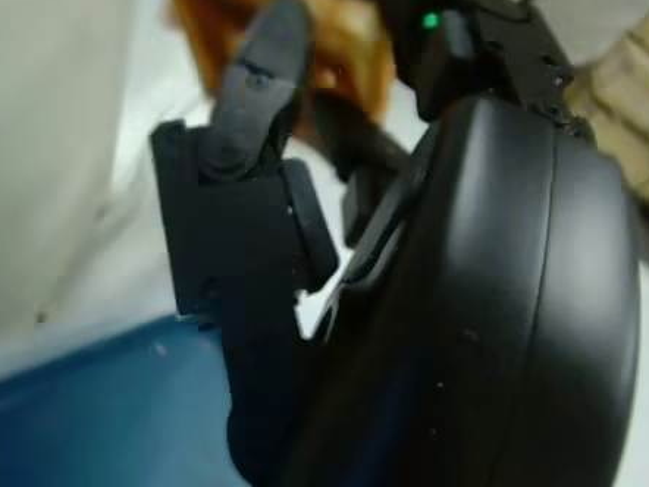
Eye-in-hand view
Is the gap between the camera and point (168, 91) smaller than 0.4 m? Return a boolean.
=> True
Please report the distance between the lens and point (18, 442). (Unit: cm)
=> Around 16.3 cm
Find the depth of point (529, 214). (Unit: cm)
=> Around 6.7 cm
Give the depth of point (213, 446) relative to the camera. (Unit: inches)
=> Around 7.6 in
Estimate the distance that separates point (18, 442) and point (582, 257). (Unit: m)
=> Around 0.189 m
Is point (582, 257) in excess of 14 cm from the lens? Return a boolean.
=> False
